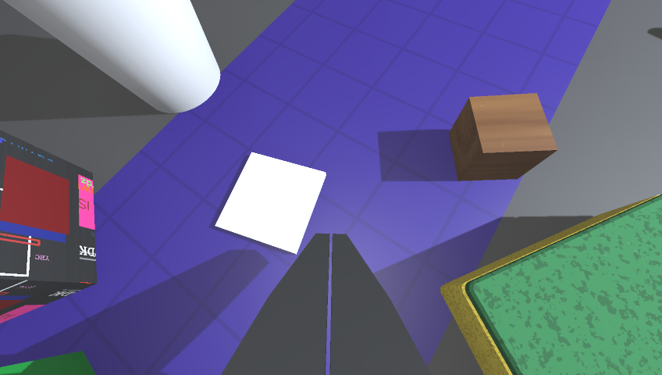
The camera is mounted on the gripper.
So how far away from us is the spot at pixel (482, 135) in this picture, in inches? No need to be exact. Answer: Approximately 5 inches
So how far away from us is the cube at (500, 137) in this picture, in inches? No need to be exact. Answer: Approximately 5 inches
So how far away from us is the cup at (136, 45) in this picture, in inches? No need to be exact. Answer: Approximately 5 inches
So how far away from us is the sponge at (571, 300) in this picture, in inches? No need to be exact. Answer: Approximately 3 inches
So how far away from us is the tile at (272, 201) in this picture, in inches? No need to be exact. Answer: Approximately 6 inches
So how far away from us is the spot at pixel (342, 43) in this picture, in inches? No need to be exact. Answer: Approximately 8 inches
